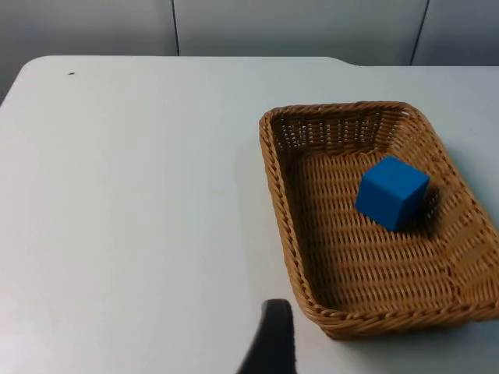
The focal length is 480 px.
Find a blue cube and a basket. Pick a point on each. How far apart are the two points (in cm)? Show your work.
Blue cube: at (390, 192), depth ~ 49.2 cm
Basket: at (284, 211), depth ~ 47.5 cm
Offset in the image plane ~ 11.0 cm
Depth offset = 49.2 - 47.5 = 1.7 cm
Total distance = sqrt(offset in the image plane**2 + depth offset**2) = sqrt(11.0**2 + 1.7**2) = 11.1 cm
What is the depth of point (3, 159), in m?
0.615
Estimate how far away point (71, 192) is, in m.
0.575
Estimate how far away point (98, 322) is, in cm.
45.5
